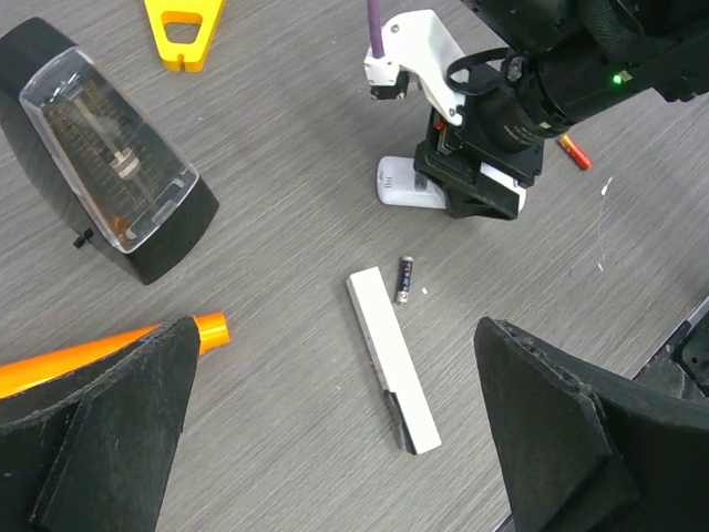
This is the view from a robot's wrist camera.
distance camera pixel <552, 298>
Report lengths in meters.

0.456 m

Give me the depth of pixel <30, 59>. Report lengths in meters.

0.211 m

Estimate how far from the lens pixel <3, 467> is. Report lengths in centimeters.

6.0 cm

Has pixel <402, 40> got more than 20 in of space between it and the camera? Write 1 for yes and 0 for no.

0

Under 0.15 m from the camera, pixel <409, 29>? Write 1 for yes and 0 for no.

0

